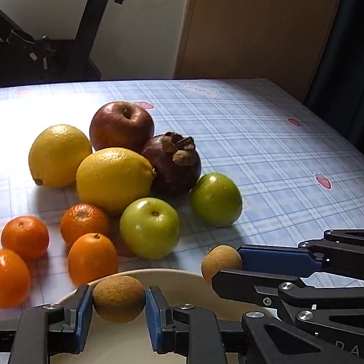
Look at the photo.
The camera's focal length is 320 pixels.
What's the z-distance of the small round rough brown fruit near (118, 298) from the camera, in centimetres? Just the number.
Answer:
14
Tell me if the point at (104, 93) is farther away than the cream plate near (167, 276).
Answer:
Yes.
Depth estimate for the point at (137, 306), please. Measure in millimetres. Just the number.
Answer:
138
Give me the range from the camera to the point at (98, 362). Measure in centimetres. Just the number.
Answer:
17
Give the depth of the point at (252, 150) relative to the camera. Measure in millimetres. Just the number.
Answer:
425
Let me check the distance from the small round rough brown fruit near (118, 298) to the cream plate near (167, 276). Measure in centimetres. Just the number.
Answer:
8
